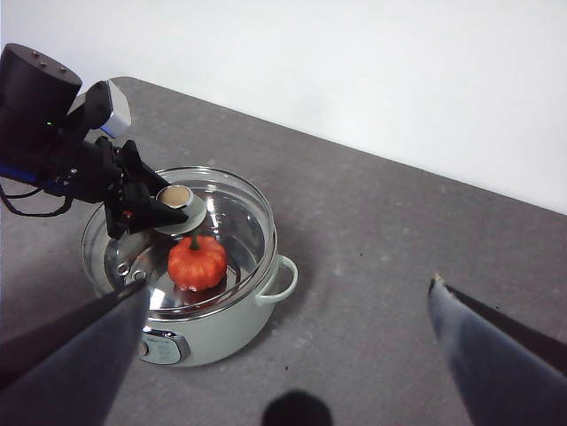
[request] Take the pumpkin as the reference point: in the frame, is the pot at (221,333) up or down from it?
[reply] Down
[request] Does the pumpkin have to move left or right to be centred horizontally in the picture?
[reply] Right
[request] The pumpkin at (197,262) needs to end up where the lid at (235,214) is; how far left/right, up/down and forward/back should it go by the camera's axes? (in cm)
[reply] Right 4.3 cm, up 6.4 cm, forward 5.6 cm
